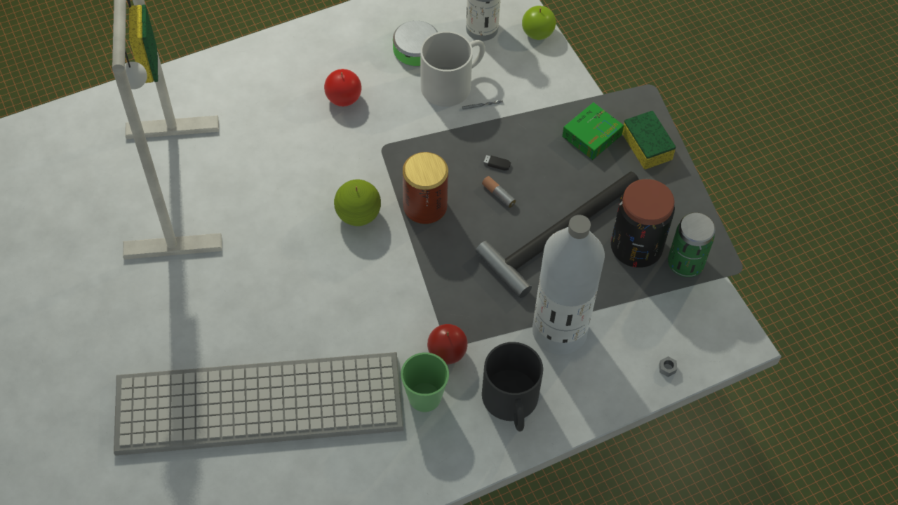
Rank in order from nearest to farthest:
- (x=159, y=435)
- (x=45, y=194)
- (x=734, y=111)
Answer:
1. (x=159, y=435)
2. (x=45, y=194)
3. (x=734, y=111)

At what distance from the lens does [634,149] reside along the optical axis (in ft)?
7.438

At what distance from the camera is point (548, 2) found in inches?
142.21

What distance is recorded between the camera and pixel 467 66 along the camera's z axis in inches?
88.96

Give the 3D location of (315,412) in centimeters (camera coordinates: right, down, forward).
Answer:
(-20.3, 24.3, 198.9)

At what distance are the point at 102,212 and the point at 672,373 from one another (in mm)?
975

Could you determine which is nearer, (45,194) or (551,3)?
(45,194)

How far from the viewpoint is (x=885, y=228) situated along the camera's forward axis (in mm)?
3239

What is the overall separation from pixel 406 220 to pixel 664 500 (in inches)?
40.95

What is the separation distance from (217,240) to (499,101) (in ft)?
1.830

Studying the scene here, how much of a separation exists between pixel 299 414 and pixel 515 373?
341mm

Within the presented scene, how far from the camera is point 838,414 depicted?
9.749 ft

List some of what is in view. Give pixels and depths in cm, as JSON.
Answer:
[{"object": "bottle", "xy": [567, 287], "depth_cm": 189.1}]

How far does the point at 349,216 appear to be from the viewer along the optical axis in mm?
2140

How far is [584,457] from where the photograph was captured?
2.905 m

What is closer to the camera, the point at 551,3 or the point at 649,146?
the point at 649,146

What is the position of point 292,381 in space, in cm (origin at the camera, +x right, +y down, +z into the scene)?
(-24.1, 19.8, 201.6)

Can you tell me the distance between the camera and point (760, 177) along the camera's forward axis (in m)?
3.313
